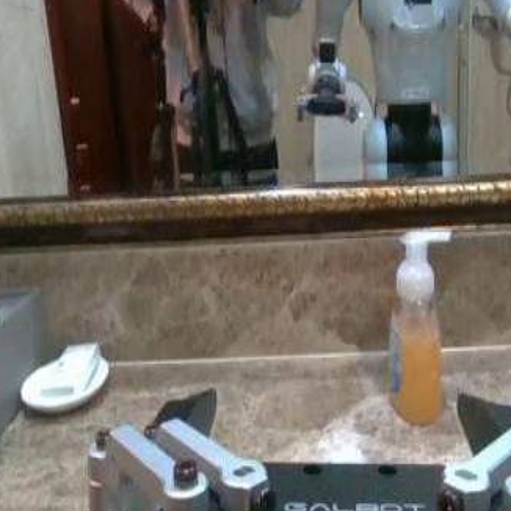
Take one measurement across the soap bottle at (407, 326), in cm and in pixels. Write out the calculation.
True size ≈ 4.9 cm
Endpoints: (390, 326), (437, 328)
Size in the image = √((437 − 390)² + (328 − 326)²) = 47 px
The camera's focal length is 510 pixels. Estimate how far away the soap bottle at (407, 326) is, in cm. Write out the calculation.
Distance from the camera = focal length × true size / size in the image = 510 × 4.9 / 47 = 53.2 cm
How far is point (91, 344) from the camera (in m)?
0.66
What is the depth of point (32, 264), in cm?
64.2
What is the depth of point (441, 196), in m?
0.61
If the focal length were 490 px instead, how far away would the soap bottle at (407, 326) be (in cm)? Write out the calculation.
Distance from the camera = focal length × true size / size in the image = 490 × 4.9 / 47 = 51.1 cm
